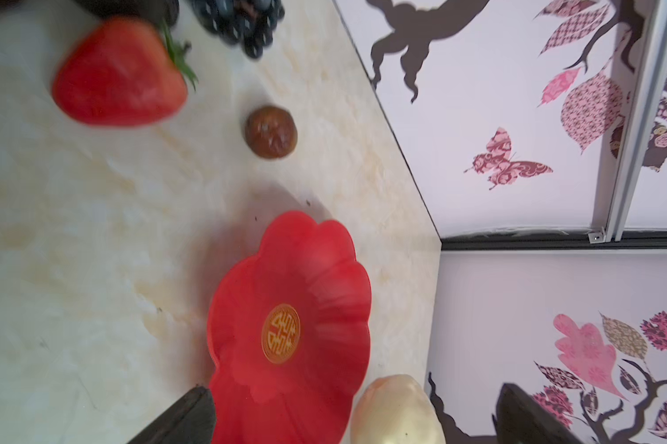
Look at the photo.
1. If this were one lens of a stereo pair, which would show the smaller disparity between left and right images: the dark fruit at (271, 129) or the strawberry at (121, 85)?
The dark fruit.
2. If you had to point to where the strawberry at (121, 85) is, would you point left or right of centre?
Left.
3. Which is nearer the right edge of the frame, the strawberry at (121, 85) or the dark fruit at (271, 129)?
The dark fruit.
